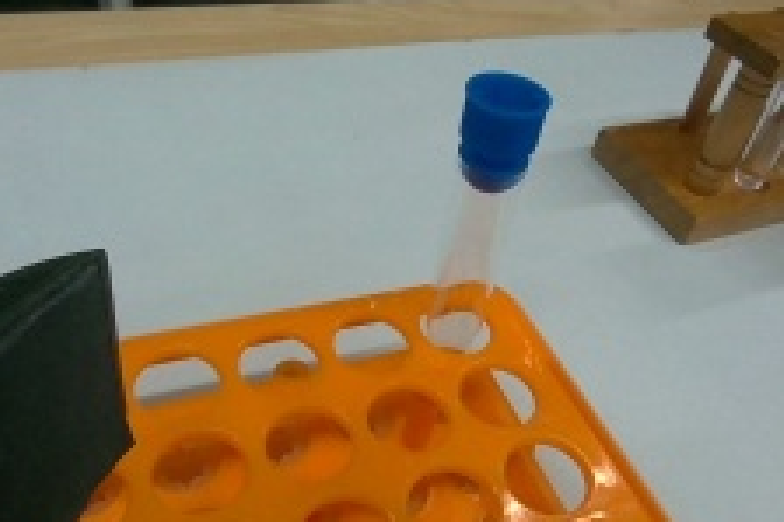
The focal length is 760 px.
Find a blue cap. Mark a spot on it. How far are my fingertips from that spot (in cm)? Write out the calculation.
Where the fingertips would meet: pixel (484, 304), depth ≈ 11.4 cm
Blue cap: pixel (509, 103), depth ≈ 14.3 cm
Ahead = object depth - fingertip depth = 14.3 - 11.4 = 2.9 cm
Right of the fingertips ≈ 0.7 cm
Down from the fingertips ≈ -3.6 cm
Straight-line distance = √(ahead² + right² + down²) = √(2.9² + 0.7² + (-3.6)²) = 4.7 cm
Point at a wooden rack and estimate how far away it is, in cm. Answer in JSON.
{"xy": [670, 159], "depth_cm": 33.6}
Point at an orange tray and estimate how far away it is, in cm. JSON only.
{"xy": [376, 506], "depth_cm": 15.0}
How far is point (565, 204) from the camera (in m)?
0.324
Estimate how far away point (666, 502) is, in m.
0.220
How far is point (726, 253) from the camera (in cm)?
31.7
